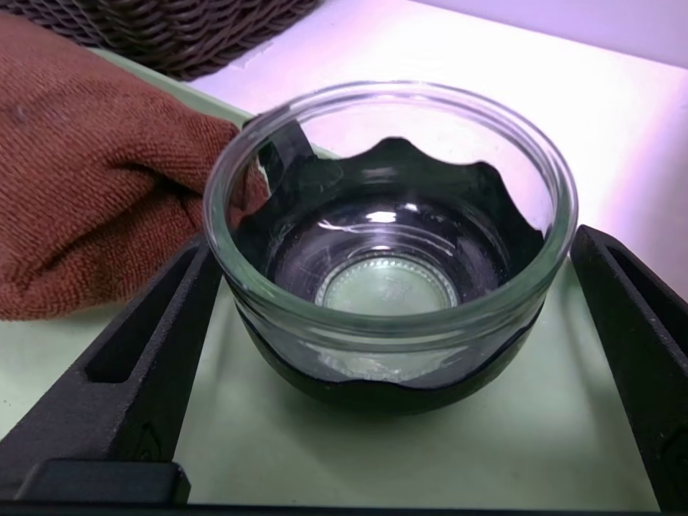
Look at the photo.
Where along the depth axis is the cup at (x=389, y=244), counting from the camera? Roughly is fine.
Approximately 129mm.
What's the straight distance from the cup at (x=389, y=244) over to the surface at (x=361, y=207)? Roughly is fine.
Approximately 13mm.
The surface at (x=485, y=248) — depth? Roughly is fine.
Approximately 120mm.
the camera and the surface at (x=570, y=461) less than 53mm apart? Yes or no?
No.
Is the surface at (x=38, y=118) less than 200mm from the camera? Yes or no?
Yes.
